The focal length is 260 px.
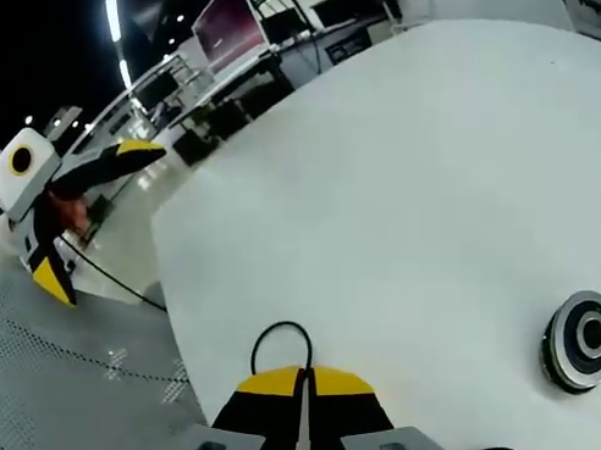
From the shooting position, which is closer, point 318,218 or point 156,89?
point 318,218

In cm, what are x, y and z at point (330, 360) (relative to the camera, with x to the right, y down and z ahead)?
(1.5, 6.8, 11.7)

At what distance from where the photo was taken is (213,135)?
3.553 meters

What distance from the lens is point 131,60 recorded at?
124.17 inches

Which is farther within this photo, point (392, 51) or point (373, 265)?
point (392, 51)

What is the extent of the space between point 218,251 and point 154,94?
3.506 metres

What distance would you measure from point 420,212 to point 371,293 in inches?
2.43

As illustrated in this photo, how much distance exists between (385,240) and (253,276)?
98mm

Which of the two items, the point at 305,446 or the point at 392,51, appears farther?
the point at 392,51

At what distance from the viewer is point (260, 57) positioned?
0.496m

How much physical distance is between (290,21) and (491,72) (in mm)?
2591

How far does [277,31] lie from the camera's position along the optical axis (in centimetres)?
201.2

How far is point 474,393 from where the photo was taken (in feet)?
0.236

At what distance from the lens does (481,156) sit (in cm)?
15.3

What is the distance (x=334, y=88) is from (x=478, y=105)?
27.5cm

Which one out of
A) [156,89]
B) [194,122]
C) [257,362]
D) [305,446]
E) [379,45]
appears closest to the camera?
[305,446]

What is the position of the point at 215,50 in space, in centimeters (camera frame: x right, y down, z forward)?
(-26.1, -54.6, 63.5)

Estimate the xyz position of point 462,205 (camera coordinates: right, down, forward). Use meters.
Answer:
(0.100, -0.013, 0.137)

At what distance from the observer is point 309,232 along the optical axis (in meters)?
0.189

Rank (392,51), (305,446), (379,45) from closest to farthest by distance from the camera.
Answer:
(305,446)
(392,51)
(379,45)

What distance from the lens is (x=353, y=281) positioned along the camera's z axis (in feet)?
0.468

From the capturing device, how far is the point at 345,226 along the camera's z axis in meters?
0.175

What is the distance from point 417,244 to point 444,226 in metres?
0.021
